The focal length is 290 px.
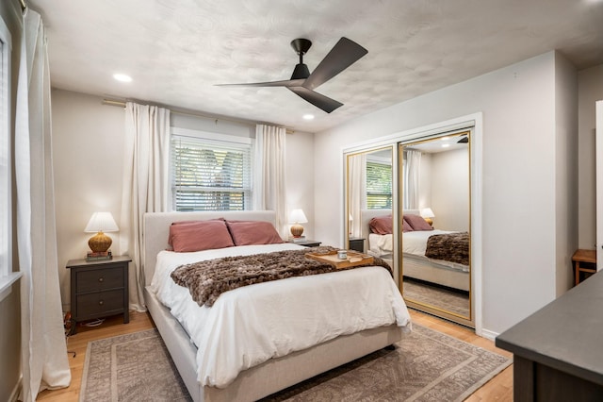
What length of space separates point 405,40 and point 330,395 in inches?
104

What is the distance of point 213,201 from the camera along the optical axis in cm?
425

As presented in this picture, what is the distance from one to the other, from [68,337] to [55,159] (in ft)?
6.14

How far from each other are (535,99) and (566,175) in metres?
0.72

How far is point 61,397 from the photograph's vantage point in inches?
77.4

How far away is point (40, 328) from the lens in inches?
75.0

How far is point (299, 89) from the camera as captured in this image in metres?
2.36

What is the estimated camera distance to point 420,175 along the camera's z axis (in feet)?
11.8

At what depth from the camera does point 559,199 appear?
2455 millimetres

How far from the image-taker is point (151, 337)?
2816mm

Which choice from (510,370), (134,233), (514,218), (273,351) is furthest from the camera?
(134,233)

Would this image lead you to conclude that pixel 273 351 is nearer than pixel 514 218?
Yes

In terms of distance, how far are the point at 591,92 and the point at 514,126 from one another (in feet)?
2.78

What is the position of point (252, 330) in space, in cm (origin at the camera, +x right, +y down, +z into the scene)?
(-29, 77, 175)

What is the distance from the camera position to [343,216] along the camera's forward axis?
15.1ft

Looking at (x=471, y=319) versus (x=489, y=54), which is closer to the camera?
(x=489, y=54)

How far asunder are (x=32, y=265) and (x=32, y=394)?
782 millimetres

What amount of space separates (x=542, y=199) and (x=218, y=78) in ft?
10.3

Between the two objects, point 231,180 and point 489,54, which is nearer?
point 489,54

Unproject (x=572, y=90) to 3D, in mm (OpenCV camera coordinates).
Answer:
(2493, -1019, 2707)

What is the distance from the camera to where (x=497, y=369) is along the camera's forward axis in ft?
7.37

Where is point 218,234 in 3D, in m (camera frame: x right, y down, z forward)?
(-1.00, 0.40, 3.52)

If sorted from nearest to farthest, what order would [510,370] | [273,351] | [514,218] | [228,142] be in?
[273,351], [510,370], [514,218], [228,142]
